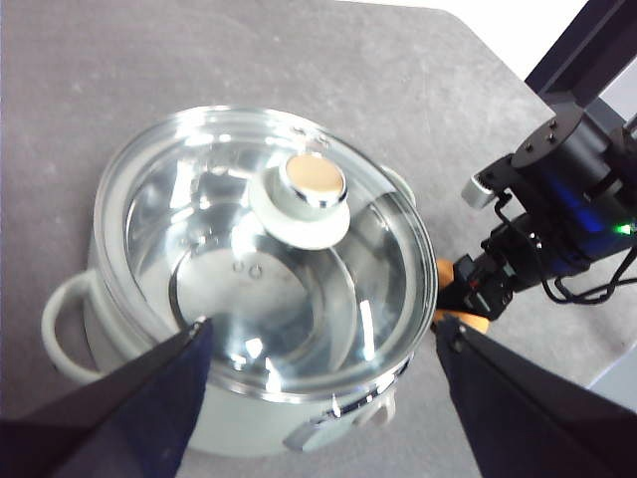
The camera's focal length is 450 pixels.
range to the lid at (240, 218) from gripper tips = 0.300m.
